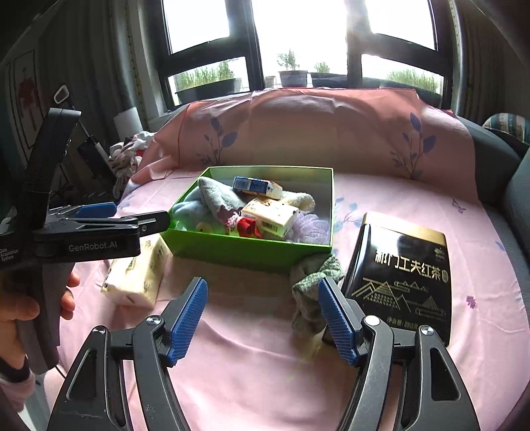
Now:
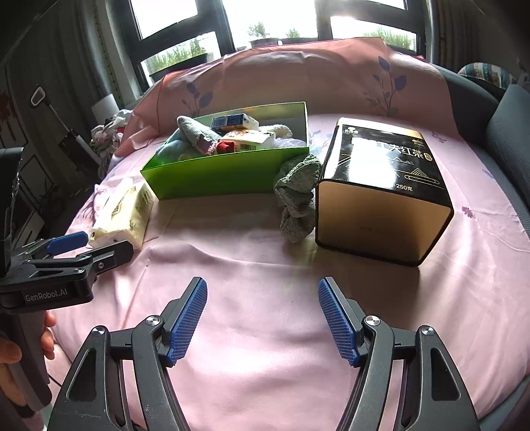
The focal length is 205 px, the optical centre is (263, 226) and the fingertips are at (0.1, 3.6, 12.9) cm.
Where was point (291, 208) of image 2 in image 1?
[304, 311]
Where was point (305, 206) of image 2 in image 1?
[317, 313]
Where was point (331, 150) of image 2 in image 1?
[354, 262]
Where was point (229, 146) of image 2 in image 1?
[250, 225]
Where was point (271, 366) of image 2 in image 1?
out of view
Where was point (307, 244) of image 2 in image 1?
[314, 340]
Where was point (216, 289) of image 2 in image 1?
[226, 368]
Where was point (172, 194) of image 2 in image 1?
[186, 253]
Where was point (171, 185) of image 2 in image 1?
[186, 245]
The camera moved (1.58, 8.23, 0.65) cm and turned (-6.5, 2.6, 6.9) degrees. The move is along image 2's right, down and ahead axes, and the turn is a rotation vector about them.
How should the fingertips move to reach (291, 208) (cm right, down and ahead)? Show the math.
Same point in image 1: (304, 311)
Lens distortion: too large to triangulate
Depth by eye ~ 20.6 cm
Right of the camera = (x - centre x) * depth / focal length = (291 - 263) * 20.6 / 205 = 2.8 cm
Down from the camera = (y - centre y) * depth / focal length = (208 - 226) * 20.6 / 205 = -1.8 cm
From the fingertips = (right, down, depth) - fingertips = (2.8, -1.8, 20.6) - (0.1, 3.6, 12.9) = (2.7, -5.4, 7.7) cm
Would closing now pinch that exact spot? no
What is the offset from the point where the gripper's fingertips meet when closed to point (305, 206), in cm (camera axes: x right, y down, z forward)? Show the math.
Same point in image 1: (317, 313)
Lens distortion: too large to triangulate
Depth by eye ~ 20.3 cm
Right of the camera = (x - centre x) * depth / focal length = (305 - 263) * 20.3 / 205 = 4.2 cm
Down from the camera = (y - centre y) * depth / focal length = (206 - 226) * 20.3 / 205 = -2.0 cm
From the fingertips = (right, down, depth) - fingertips = (4.2, -2.0, 20.3) - (0.1, 3.6, 12.9) = (4.1, -5.6, 7.4) cm
Would closing now pinch that exact spot? no
